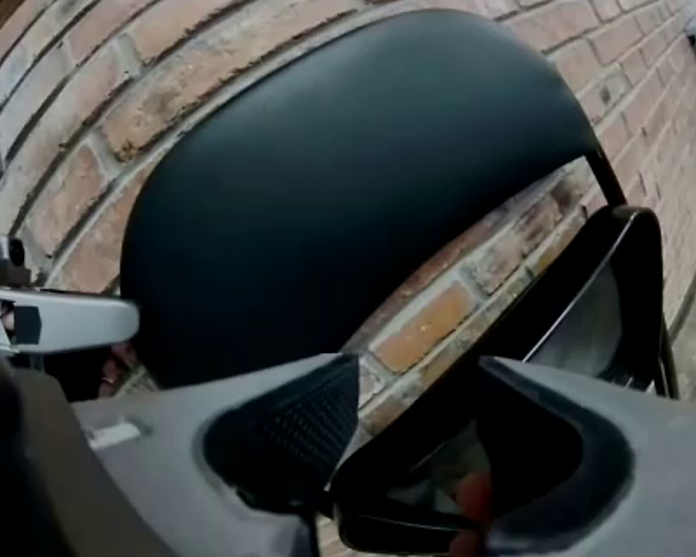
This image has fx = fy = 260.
The distance from the camera to pixel column 373, row 180 is 17 centimeters.
Comparing pixel column 618, row 202 and pixel column 420, row 47, the smaller distance from the camera belongs to pixel column 420, row 47.
Pixel column 284, row 241 has a depth from the camera of 17 centimeters.
The distance between the lens and pixel column 296, row 208 is 17 centimeters.
